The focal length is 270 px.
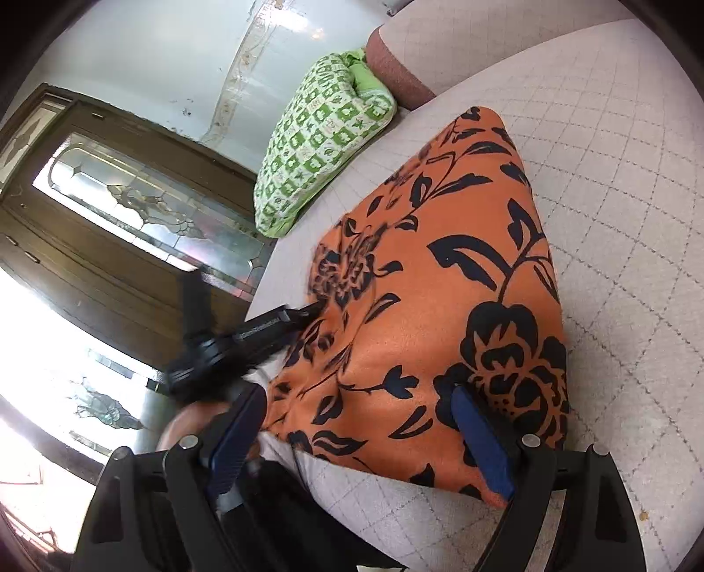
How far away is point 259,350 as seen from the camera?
0.672ft

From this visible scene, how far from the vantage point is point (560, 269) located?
0.133 m

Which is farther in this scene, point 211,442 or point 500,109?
point 500,109

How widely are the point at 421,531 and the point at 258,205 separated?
2.559 ft

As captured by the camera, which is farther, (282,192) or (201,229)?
(201,229)

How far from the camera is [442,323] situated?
0.122 m

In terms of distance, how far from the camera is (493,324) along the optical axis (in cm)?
10.9

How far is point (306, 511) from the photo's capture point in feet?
0.653

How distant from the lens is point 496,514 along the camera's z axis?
9.5 centimetres

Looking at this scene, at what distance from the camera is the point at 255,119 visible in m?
0.925

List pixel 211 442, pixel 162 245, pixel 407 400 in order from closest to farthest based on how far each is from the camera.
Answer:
1. pixel 211 442
2. pixel 407 400
3. pixel 162 245

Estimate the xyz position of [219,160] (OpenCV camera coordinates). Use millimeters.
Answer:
(-682, -741, 1070)

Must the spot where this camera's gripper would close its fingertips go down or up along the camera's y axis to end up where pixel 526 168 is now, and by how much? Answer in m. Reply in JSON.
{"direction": "up", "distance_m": 0.161}

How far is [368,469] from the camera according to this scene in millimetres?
125

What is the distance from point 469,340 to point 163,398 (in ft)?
3.846

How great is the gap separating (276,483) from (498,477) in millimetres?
261

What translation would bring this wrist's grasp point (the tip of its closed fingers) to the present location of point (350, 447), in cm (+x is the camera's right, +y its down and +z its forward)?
(-0.5, 3.9, 0.6)

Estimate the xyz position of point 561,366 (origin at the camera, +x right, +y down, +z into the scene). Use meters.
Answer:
(0.093, 0.026, 0.095)

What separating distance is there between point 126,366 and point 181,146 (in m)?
1.042

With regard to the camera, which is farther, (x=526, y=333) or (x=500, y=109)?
(x=500, y=109)

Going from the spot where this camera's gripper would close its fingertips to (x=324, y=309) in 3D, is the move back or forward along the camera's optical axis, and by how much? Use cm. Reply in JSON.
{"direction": "forward", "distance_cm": 11.9}

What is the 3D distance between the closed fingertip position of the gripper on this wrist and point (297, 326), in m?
0.109

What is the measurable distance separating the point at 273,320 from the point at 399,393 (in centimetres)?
12.5

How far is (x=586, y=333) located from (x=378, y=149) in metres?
0.519

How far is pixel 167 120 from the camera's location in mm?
871

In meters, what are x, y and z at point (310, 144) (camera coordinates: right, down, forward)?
(-0.106, -0.377, 0.532)

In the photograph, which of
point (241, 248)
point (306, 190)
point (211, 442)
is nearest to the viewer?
point (211, 442)
